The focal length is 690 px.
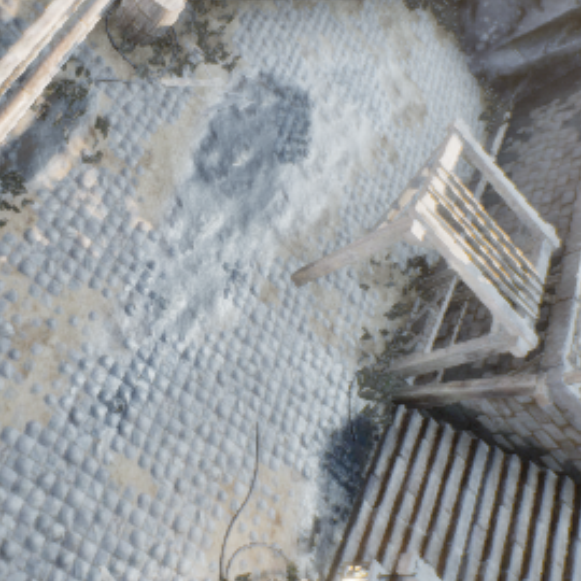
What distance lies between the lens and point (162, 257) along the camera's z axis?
460 inches

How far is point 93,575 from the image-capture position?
9143 mm

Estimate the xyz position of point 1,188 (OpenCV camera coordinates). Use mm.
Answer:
(-4478, -1582, 9925)

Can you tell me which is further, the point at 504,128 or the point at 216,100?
the point at 504,128

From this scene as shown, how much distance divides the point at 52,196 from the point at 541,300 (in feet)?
31.5

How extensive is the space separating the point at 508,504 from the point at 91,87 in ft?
34.7

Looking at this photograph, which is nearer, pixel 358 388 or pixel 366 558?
pixel 366 558

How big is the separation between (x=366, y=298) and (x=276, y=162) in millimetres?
3442

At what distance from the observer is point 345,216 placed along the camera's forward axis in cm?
1558

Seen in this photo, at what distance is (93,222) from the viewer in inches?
430

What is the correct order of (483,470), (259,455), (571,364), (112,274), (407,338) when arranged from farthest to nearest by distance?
1. (407,338)
2. (483,470)
3. (571,364)
4. (259,455)
5. (112,274)

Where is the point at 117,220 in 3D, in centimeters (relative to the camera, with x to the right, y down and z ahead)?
(-297, -119, 1127)

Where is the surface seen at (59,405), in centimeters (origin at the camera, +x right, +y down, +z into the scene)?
(-335, 165, 952)

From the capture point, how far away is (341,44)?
1790cm

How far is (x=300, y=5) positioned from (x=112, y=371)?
11257 mm

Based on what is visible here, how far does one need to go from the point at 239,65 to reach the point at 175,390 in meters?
7.61

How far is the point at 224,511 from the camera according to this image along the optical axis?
35.9 feet

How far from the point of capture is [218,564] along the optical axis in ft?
34.6

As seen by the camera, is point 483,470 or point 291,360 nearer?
point 291,360

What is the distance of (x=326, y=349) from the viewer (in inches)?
541

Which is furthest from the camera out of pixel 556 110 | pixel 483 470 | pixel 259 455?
pixel 556 110

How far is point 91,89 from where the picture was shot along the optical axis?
11.8 m

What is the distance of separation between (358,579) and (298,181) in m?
8.21
